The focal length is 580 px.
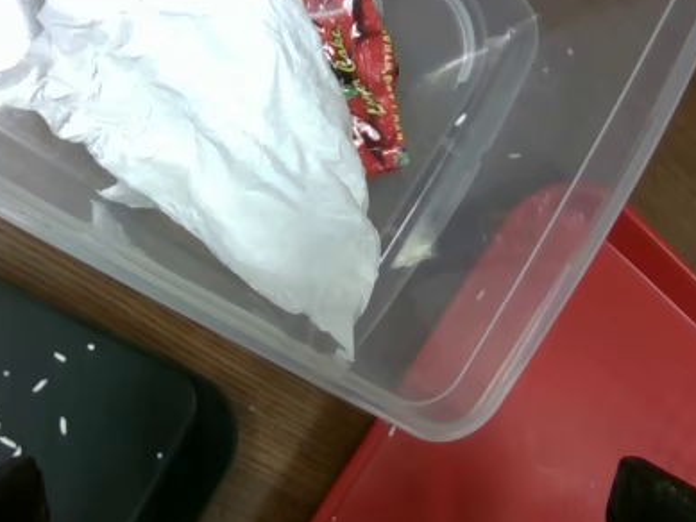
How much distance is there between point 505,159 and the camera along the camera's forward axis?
26.3cm

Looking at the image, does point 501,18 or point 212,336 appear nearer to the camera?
point 212,336

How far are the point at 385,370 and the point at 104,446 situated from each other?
12.1cm

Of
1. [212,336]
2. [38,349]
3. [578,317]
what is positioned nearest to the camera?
[38,349]

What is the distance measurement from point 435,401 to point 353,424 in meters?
0.108

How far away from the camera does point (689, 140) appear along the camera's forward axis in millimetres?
321

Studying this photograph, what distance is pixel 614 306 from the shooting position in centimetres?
30.9

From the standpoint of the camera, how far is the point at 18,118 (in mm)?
205

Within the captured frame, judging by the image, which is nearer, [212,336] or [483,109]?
[212,336]

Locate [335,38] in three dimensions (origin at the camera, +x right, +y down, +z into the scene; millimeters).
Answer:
(-5, -86, 227)

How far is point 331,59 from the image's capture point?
8.92 inches

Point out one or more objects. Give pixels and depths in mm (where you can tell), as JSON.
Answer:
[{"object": "black tray", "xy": [117, 426], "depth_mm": 225}, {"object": "clear tub", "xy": [566, 227]}, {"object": "crumpled white napkin", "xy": [222, 120], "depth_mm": 189}, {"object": "red snack wrapper", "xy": [358, 58], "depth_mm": 232}]

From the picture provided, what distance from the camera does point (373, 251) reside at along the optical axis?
202mm

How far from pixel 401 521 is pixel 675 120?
25.3cm

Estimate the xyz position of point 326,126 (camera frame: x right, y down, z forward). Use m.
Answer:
(-0.007, -0.046, 0.199)

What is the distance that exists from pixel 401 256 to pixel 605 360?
135 mm

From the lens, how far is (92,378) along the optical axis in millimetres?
221

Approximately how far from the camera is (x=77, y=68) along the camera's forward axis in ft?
0.601
